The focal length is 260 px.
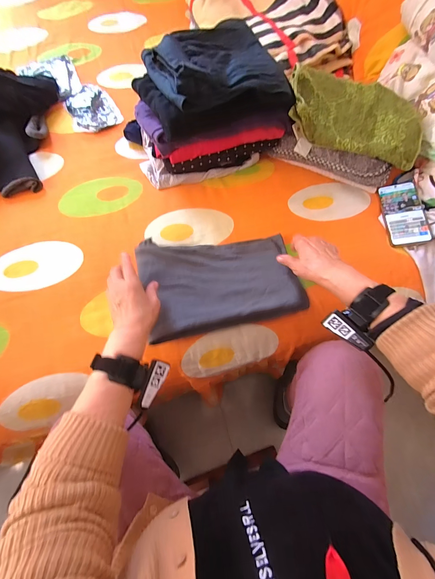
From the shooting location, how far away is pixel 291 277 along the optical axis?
0.489 m

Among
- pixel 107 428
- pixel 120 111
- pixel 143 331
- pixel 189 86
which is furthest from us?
pixel 120 111

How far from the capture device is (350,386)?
1.346 ft

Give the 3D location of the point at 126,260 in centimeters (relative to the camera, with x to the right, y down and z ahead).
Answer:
(-15.4, -4.8, 43.4)

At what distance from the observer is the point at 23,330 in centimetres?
48.3

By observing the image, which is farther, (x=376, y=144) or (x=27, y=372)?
(x=376, y=144)

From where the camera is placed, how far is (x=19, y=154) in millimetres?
643

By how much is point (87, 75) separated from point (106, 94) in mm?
128

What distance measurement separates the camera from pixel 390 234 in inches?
22.77

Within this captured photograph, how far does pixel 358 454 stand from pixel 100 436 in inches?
14.52

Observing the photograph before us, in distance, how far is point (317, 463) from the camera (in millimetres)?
407

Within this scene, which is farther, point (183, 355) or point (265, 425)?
point (265, 425)

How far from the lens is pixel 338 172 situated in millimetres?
600

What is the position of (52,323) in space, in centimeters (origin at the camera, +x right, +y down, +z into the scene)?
(-31.6, 6.5, 49.1)

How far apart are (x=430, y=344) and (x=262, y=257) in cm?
30.8

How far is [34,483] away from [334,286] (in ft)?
1.386

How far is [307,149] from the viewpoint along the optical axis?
1.985 feet

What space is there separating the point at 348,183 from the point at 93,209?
0.616 m

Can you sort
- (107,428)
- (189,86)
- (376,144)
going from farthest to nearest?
1. (376,144)
2. (189,86)
3. (107,428)

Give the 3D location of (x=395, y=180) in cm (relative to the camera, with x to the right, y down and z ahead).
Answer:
(45.5, -28.0, 65.4)

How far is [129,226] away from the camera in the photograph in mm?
579

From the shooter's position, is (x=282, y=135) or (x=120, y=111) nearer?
(x=282, y=135)

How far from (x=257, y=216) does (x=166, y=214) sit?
0.697 ft
